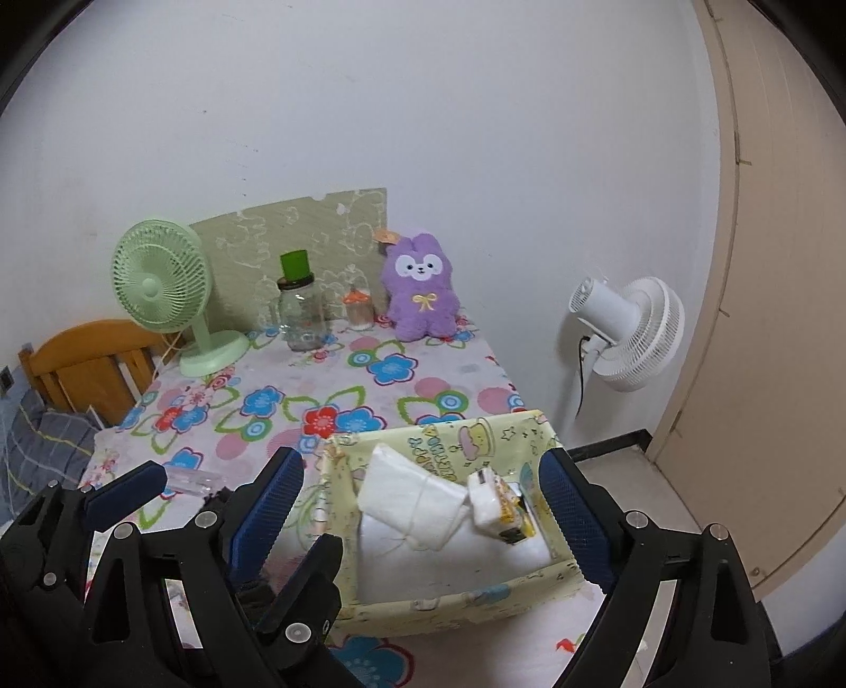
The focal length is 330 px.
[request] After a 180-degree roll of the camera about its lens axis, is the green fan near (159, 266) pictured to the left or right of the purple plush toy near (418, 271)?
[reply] right
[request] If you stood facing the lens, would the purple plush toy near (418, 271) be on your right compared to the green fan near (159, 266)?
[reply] no
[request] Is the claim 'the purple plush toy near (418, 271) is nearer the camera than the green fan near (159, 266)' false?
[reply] yes
